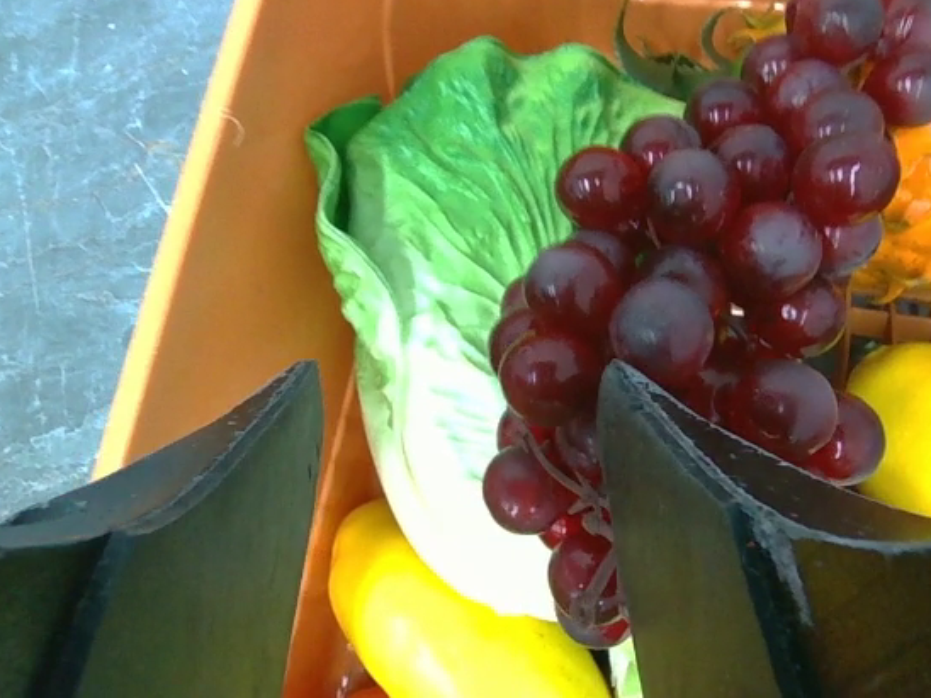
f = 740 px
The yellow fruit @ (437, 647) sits 122 mm from the gripper's fingertips.
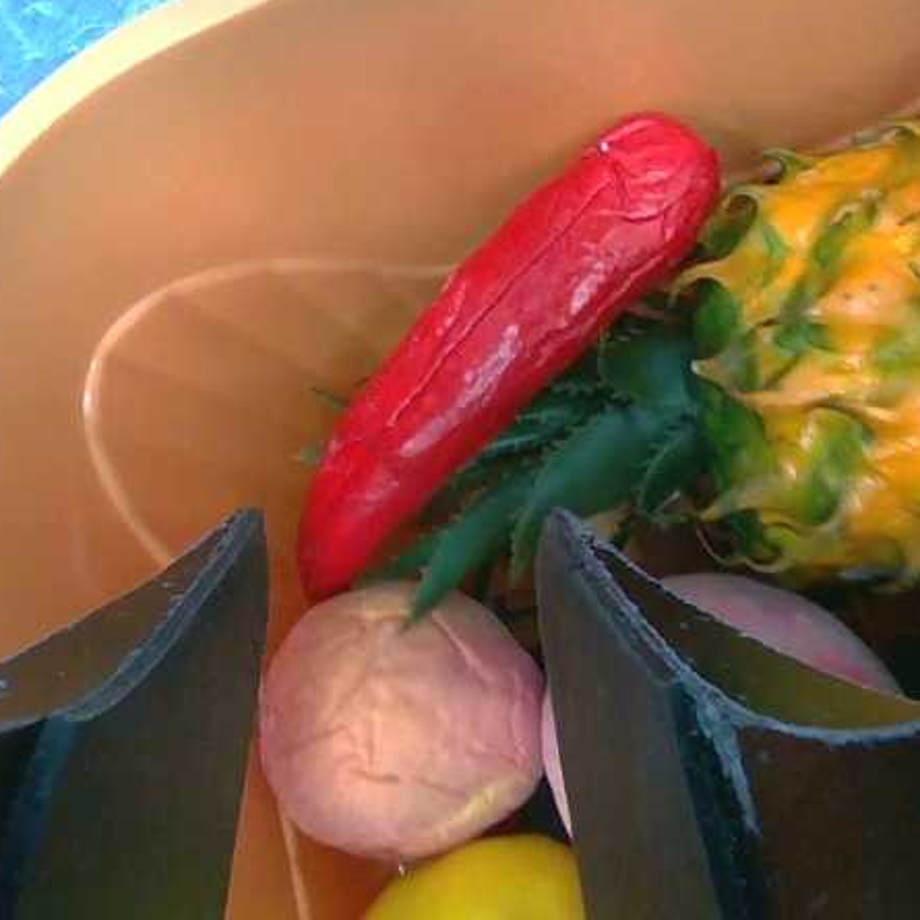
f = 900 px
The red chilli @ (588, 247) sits 63 mm from the gripper's fingertips.
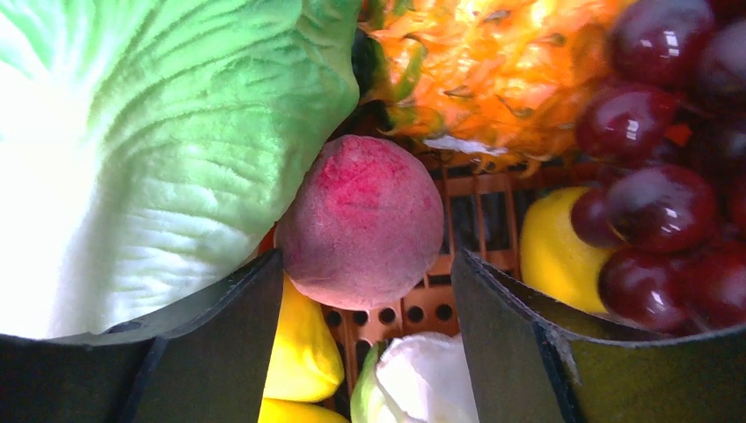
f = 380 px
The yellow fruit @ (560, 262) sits 71 mm from the gripper's fingertips.
